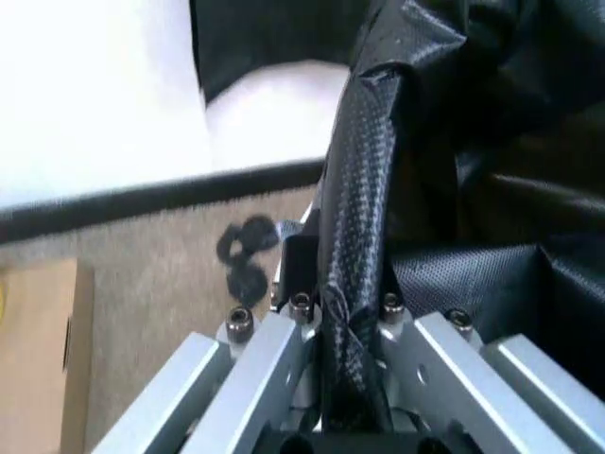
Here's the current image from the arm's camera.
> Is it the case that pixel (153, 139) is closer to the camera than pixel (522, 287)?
no
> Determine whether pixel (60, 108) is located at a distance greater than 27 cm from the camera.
yes
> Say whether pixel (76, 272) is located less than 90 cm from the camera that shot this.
yes
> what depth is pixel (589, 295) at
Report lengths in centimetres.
about 11.5 cm
